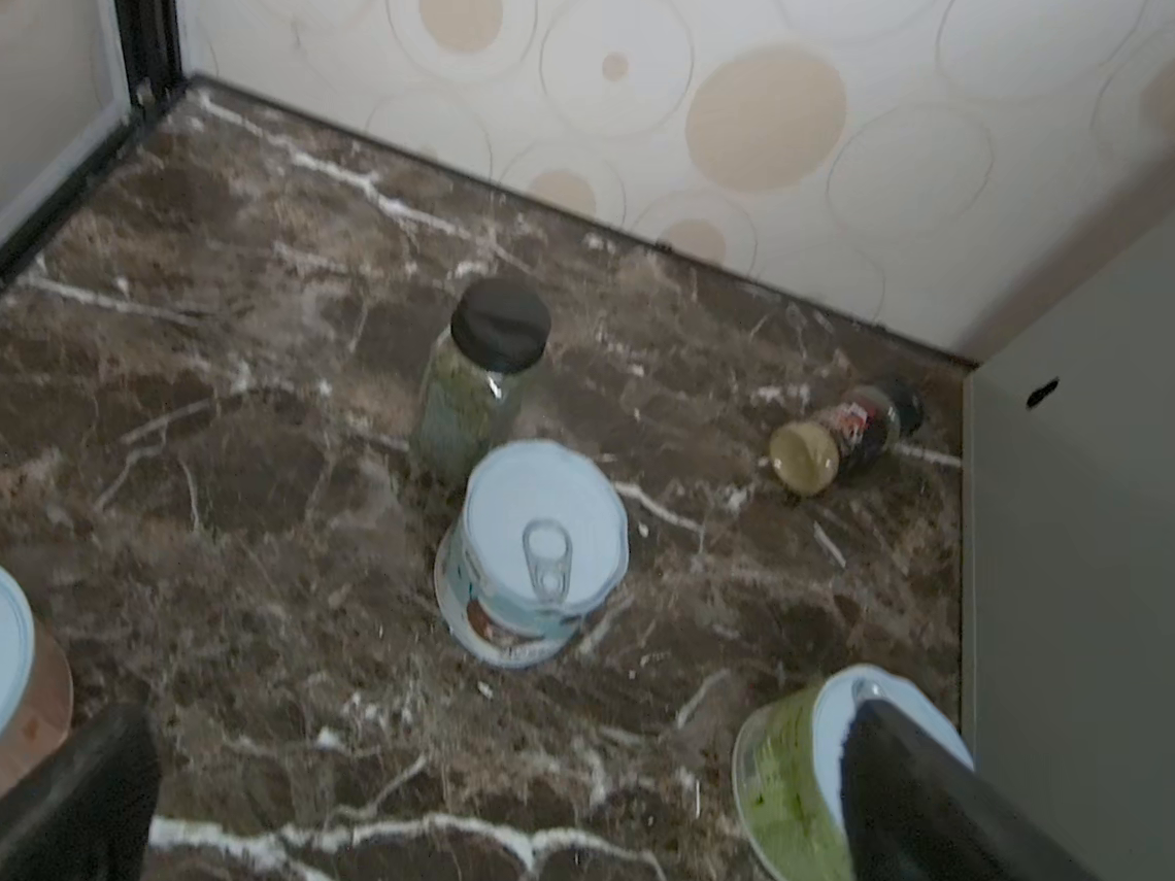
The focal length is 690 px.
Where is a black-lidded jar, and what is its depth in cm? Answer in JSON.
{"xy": [484, 373], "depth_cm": 30.1}
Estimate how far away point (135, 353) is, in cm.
36.2
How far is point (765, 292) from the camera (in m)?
0.535
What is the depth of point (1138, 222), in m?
0.483
